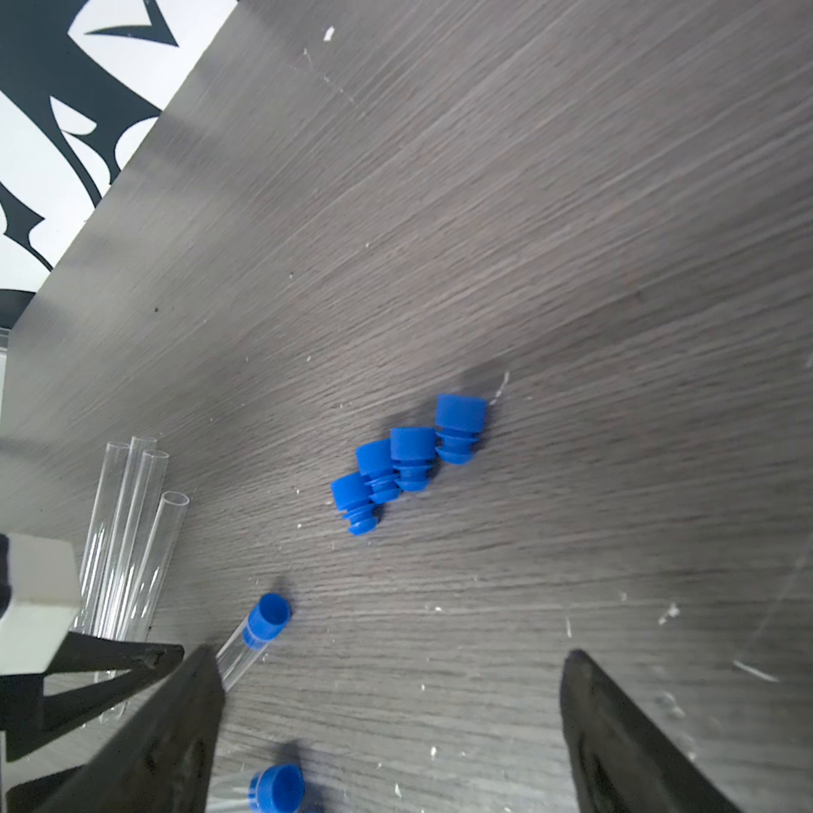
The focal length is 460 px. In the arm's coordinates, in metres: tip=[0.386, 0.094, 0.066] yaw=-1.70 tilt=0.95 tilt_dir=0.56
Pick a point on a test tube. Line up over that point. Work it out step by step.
Test tube: at (261, 624)
Where the gripper would land: (530, 627)
Error right in the picture ≈ -0.118 m
Error up in the picture ≈ -0.013 m
Picture right, in the arm's axes = (cos(yaw), sin(yaw)) = (cos(-1.70), sin(-1.70)) = (-0.129, -0.992)
Picture up, in the arm's axes = (-sin(yaw), cos(yaw)) = (0.992, -0.129)
Move = error right × picture right + error up × picture up = -0.118 × (-0.129, -0.992) + (-0.013) × (0.992, -0.129) = (0.002, 0.119) m
Target = tip + move = (0.386, 0.094) + (0.002, 0.119) = (0.388, 0.213) m
Length of the move = √(0.002² + 0.119²) = 0.119 m
Lined up to begin with (within 0.02 m)? 0.119 ≥ 0.02, so no
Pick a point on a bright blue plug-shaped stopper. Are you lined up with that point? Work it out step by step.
Bright blue plug-shaped stopper: at (352, 495)
Where the gripper would land: (530, 627)
Error right in the picture ≈ -0.061 m
Error up in the picture ≈ 0.036 m
Picture right, in the arm's axes = (cos(yaw), sin(yaw)) = (cos(-1.70), sin(-1.70)) = (-0.129, -0.992)
Picture up, in the arm's axes = (-sin(yaw), cos(yaw)) = (0.992, -0.129)
Move = error right × picture right + error up × picture up = -0.061 × (-0.129, -0.992) + 0.036 × (0.992, -0.129) = (0.044, 0.056) m
Target = tip + move = (0.386, 0.094) + (0.044, 0.056) = (0.430, 0.150) m
Length of the move = √(0.044² + 0.056²) = 0.071 m
Lined up (within 0.02 m)? 0.071 ≥ 0.02, so no
